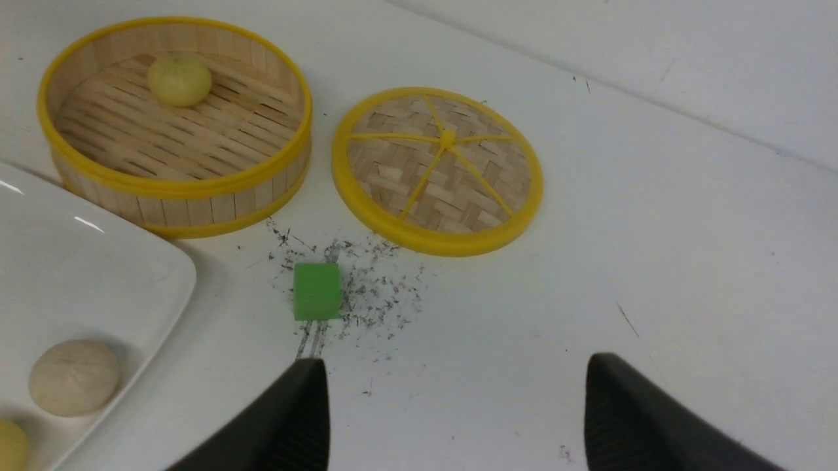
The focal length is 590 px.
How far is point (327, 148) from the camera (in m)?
0.607
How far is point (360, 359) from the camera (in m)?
0.474
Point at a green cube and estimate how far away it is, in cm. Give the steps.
Position in the image: (315, 275)
Opposite edges: (317, 263), (317, 320)
Apparent size = 320 − 263 = 57 px
Physical size ≈ 4.6 cm
Distance = focal length × physical size / apparent size = 590 × 4.6 / 57 = 47.6 cm
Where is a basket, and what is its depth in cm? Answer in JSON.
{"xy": [193, 169], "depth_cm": 51.4}
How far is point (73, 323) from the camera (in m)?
0.437
